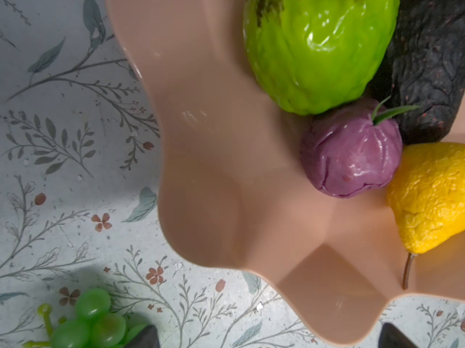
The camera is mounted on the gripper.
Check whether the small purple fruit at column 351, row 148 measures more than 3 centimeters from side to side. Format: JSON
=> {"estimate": true}
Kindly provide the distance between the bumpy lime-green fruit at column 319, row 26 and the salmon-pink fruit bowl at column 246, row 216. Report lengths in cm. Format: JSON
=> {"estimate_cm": 9.3}
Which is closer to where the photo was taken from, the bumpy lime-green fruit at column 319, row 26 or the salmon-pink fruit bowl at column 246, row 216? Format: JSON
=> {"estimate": "bumpy lime-green fruit"}
